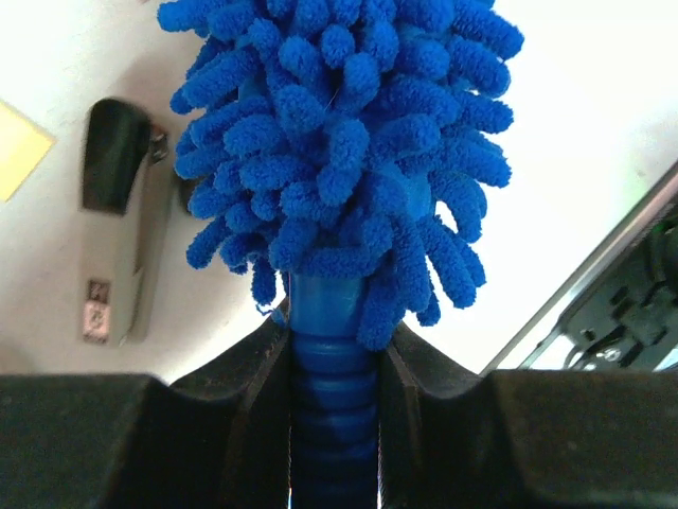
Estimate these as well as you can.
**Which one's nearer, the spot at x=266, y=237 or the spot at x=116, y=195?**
The nearer one is the spot at x=266, y=237.

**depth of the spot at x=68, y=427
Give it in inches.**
Maybe 1.2 inches.

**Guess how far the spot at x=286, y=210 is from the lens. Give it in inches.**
Around 3.8 inches.

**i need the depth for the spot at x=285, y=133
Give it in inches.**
3.8 inches from the camera.

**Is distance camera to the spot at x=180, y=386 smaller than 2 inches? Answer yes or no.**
no

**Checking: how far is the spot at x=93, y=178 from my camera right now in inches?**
That's 8.9 inches.

